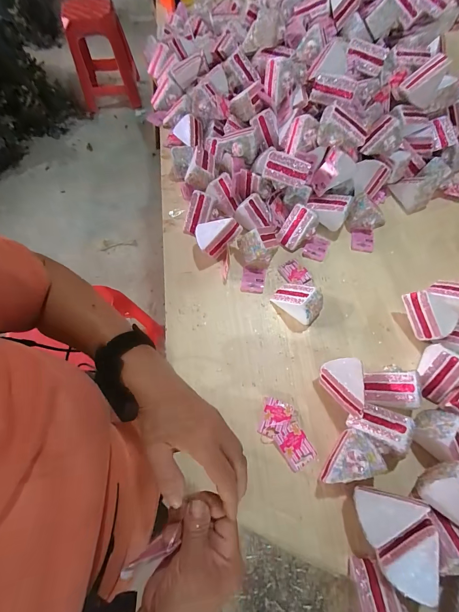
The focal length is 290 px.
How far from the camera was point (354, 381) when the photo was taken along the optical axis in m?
0.453

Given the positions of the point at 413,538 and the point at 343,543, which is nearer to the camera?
the point at 413,538

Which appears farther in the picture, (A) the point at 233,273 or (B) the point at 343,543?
(A) the point at 233,273

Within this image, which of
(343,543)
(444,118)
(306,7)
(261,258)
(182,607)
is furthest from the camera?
(306,7)

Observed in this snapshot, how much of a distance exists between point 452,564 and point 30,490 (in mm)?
489

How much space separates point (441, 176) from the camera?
2.250 feet

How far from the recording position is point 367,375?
51.3 cm

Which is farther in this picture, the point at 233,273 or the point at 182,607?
the point at 233,273

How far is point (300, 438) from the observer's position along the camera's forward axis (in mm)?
476

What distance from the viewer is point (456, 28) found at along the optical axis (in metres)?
1.178

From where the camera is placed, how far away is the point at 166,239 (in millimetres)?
682

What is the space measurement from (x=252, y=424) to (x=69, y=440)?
1.079 ft

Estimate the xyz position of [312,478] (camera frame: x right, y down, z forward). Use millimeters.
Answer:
(132, 274, 465)

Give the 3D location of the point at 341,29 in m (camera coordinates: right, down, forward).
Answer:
(0.305, -0.755, 0.800)

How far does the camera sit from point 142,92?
219.1cm

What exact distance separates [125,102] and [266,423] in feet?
8.453

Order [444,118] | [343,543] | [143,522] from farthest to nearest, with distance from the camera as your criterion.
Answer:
1. [444,118]
2. [343,543]
3. [143,522]

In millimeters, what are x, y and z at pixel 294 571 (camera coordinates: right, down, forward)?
(92, 372, 411)

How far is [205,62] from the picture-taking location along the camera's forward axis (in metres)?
0.839

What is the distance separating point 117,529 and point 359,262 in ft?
2.039

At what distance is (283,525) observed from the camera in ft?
1.435

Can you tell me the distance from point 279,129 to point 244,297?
0.428m

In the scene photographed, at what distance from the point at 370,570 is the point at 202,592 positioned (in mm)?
304
